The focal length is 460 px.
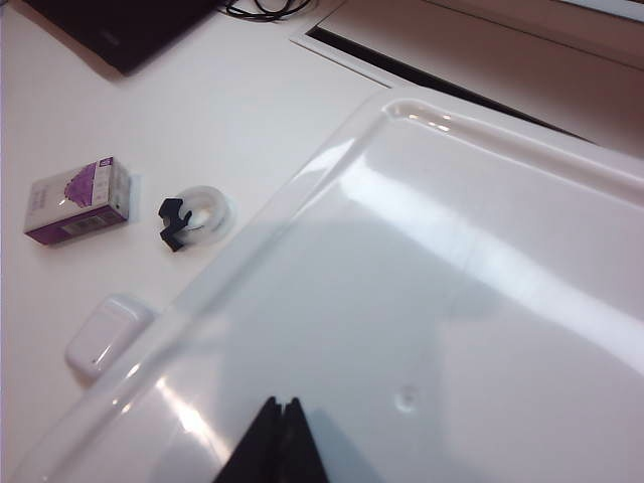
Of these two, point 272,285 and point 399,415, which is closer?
point 399,415

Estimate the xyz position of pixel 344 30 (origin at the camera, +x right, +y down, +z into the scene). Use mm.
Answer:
(16, -200, 440)

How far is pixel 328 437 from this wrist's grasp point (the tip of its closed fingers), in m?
0.171

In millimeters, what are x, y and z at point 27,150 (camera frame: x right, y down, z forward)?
(-310, -93, 474)

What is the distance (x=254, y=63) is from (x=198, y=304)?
0.256 metres

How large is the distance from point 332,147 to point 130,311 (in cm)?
19.1

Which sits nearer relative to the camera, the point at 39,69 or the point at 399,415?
the point at 399,415

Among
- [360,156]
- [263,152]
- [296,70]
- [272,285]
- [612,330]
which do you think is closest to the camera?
[612,330]

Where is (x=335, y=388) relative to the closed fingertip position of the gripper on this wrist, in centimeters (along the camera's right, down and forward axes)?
(1.3, 4.8, 16.8)

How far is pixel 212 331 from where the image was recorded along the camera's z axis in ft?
0.999

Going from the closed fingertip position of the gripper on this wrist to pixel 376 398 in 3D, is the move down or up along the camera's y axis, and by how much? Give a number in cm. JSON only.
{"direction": "down", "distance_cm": 5.1}

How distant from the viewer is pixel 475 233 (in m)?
0.292

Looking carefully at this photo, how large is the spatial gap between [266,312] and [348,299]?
5.6cm

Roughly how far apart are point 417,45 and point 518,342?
0.272 metres

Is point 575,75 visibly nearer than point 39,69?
Yes

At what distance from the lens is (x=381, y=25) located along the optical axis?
16.91 inches

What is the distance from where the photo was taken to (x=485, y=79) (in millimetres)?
359

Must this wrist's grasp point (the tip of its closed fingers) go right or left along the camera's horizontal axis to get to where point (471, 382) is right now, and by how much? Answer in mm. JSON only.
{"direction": "right", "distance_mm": 86}

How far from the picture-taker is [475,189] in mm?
309

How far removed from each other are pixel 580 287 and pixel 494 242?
53 mm

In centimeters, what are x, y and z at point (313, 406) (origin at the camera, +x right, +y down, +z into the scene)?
(-0.8, 9.5, 26.2)

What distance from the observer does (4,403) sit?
0.318 meters

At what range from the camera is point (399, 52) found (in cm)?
40.3

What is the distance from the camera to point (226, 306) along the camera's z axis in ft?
1.024

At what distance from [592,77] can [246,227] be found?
27.5cm

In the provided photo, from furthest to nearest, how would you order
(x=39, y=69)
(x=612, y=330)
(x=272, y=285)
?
(x=39, y=69) > (x=272, y=285) > (x=612, y=330)

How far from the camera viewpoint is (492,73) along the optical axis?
0.360 metres
